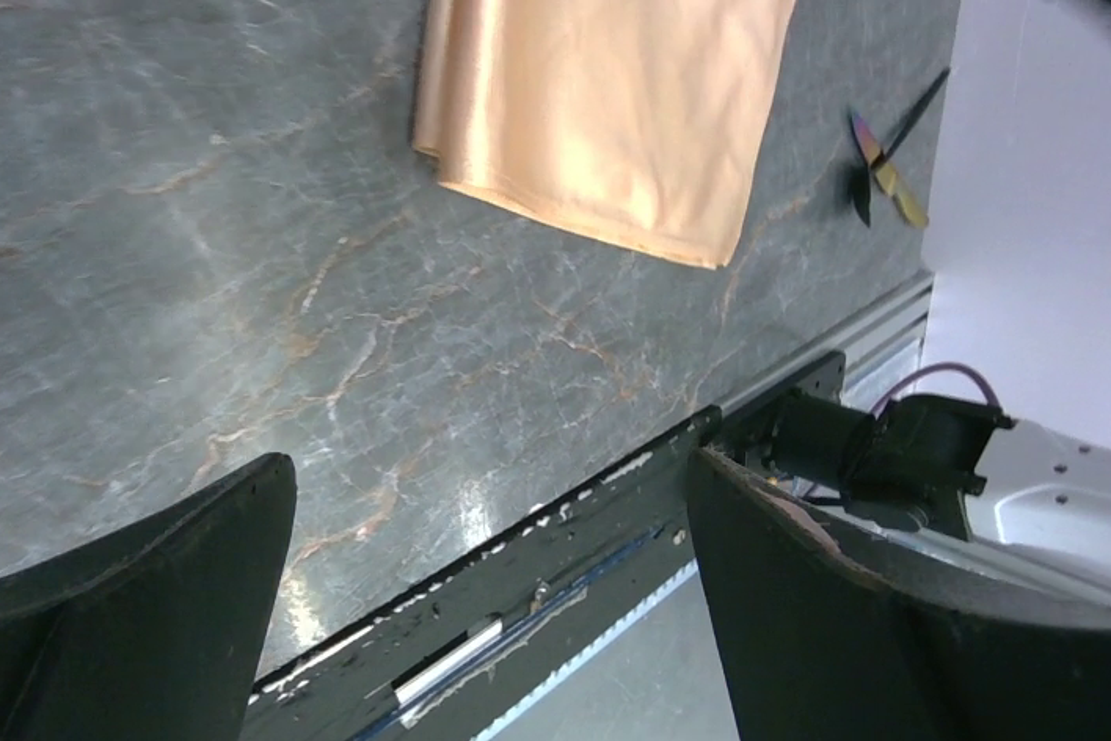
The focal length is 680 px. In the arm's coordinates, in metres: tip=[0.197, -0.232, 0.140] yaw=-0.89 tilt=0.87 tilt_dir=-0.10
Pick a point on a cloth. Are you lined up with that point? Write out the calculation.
Cloth: pixel (593, 101)
Where the gripper would land if it went straight down: (254, 348)
Error right in the picture ≈ 0.169 m
Error up in the picture ≈ 0.091 m
Picture right, in the arm's axes = (cos(yaw), sin(yaw)) = (cos(-0.89), sin(-0.89)) = (0.629, -0.777)
Picture up, in the arm's axes = (-sin(yaw), cos(yaw)) = (0.777, 0.629)
Move = error right · picture right + error up · picture up = 0.169 · (0.629, -0.777) + 0.091 · (0.777, 0.629) = (0.177, -0.074) m
Target = tip + move = (0.197, -0.232) + (0.177, -0.074) = (0.374, -0.306) m
Length of the move = √(0.177² + (-0.074)²) = 0.192 m
Lined up (within 0.02 m)? 0.192 ≥ 0.02, so no
